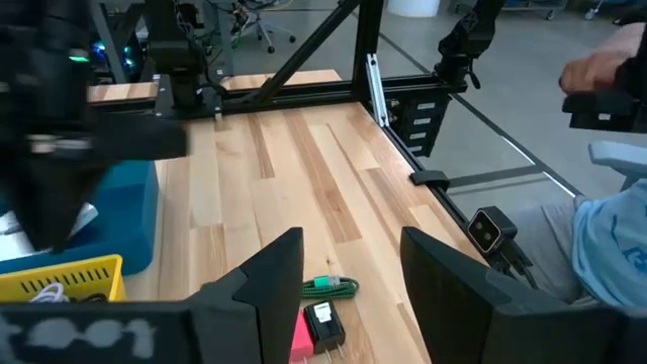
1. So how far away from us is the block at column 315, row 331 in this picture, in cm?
It's roughly 31.2 cm from the lens.
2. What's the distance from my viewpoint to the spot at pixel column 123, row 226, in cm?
About 43.4 cm.
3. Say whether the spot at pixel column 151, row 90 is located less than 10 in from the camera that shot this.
no
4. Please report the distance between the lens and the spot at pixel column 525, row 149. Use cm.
I'd estimate 226.0 cm.
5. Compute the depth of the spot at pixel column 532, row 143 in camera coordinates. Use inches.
Looks like 92.4 in.
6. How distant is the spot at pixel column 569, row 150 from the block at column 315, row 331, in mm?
Roughly 2673 mm.
